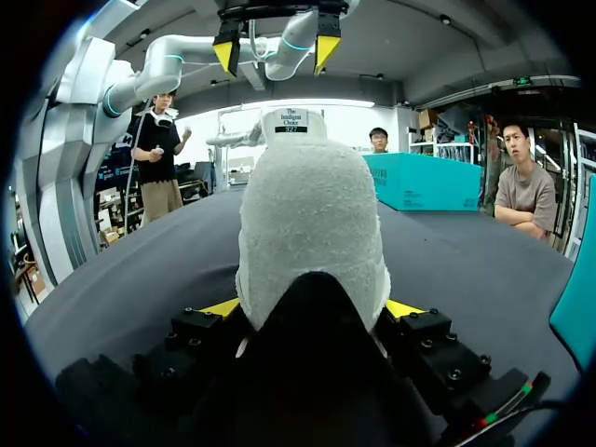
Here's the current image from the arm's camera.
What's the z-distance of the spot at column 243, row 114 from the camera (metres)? 1.936m
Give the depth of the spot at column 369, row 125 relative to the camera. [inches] 169.7in
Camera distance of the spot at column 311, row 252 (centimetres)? 6.8cm
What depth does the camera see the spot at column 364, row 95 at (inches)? 158.3in
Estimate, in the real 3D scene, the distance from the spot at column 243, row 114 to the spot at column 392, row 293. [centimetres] 244.8cm
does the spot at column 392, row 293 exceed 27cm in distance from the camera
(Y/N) N
